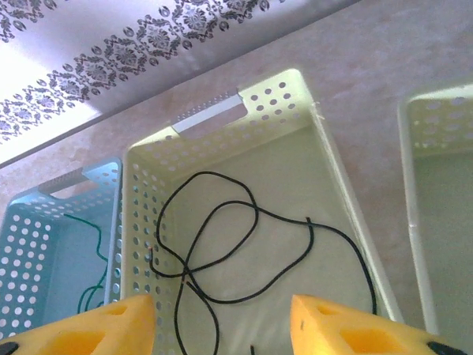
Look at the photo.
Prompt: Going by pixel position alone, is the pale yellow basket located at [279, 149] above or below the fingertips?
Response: The pale yellow basket located at [279, 149] appears above the fingertips in the frame.

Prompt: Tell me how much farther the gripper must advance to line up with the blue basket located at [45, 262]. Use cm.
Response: It's 28.7cm.

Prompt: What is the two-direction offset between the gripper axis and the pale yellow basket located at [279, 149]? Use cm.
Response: It's 6.7cm right and 3.6cm down in the gripper's frame.

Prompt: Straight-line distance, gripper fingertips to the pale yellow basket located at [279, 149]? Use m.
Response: 0.279m in a straight line.

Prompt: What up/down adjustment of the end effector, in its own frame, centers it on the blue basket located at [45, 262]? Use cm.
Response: For the arm to point straight at the blue basket located at [45, 262], its up/down shift in the gripper's frame is 21.0cm down.

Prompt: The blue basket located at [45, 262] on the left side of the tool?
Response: Yep

